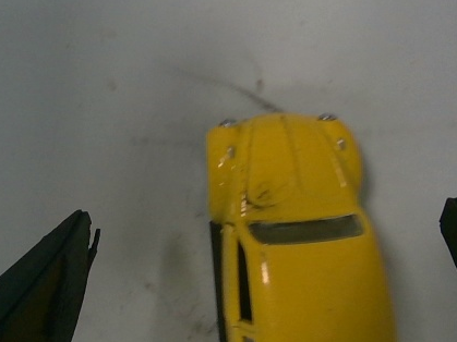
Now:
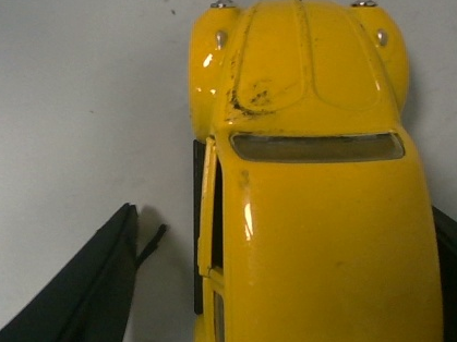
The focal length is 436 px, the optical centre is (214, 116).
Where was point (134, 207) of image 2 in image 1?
on the gripper
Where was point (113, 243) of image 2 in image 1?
on the gripper
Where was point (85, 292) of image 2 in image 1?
on the gripper
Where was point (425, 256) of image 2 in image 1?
on the gripper
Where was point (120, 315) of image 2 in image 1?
on the gripper
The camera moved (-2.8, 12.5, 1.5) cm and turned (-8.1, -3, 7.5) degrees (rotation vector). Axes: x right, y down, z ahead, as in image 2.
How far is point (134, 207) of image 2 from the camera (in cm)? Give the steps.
Match in image 1: it moves with the camera, so can't triangulate
Depth by eye ≈ 10.3 cm
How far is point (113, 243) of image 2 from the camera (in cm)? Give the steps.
Match in image 1: it moves with the camera, so can't triangulate
Depth by eye ≈ 8.8 cm
